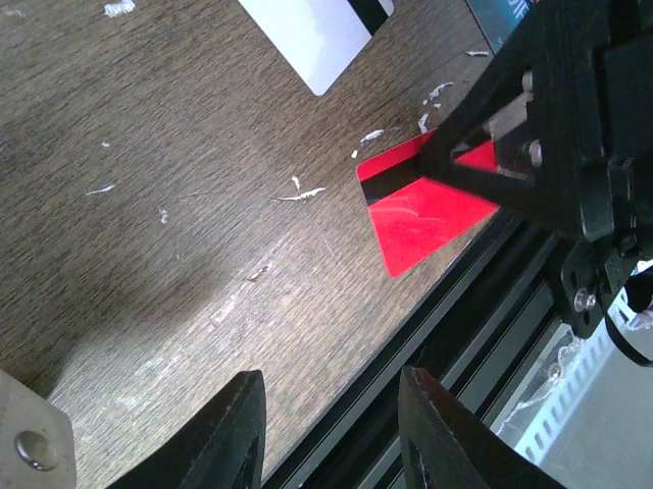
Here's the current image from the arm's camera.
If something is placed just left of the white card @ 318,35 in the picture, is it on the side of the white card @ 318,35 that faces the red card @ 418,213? No
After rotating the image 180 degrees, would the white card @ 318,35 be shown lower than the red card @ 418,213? Yes
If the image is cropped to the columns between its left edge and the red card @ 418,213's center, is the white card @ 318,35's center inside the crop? Yes
